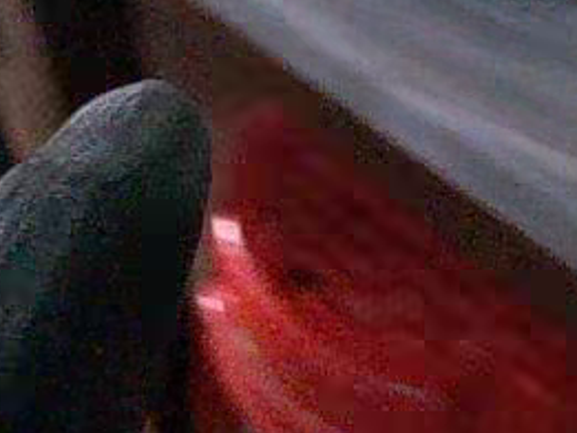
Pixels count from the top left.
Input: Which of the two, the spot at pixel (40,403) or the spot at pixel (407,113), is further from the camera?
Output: the spot at pixel (407,113)
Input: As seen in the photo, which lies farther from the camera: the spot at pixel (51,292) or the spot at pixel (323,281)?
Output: the spot at pixel (323,281)
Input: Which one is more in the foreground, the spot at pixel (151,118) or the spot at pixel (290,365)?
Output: the spot at pixel (151,118)
